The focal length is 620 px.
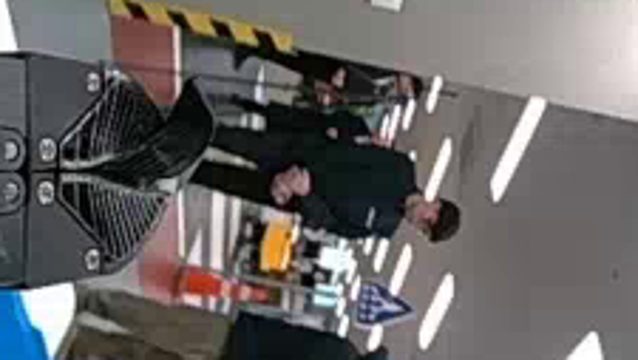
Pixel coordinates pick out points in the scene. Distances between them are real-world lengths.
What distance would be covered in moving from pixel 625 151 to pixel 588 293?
825 mm

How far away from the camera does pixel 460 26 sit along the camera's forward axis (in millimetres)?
2515

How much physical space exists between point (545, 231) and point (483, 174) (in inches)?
67.03

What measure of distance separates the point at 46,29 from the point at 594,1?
6.781ft

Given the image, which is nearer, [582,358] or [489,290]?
[582,358]

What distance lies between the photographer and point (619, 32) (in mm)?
2416

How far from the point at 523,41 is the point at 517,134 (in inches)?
102.95

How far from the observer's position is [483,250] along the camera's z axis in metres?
5.24

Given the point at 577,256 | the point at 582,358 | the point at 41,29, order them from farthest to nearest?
the point at 577,256, the point at 582,358, the point at 41,29

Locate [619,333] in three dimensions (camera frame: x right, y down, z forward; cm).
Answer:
(149.7, 76.4, 295.7)

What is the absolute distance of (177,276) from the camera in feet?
16.81

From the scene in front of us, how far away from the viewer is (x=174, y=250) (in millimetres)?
4800

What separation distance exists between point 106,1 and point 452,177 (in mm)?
4789

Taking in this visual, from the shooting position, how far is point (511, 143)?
16.792ft

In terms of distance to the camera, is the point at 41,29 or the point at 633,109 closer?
the point at 41,29

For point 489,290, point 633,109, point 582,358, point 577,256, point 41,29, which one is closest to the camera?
point 41,29

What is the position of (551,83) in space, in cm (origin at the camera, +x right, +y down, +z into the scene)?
(102.6, -42.5, 262.9)

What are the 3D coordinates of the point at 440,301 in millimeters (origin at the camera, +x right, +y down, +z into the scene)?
(1174, 1168, 5823)

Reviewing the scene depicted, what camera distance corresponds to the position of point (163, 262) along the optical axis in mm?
4568

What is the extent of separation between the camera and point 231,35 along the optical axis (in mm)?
2710

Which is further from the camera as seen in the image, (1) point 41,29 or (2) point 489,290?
(2) point 489,290

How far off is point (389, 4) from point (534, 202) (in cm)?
249.0

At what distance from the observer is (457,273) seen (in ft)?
19.06
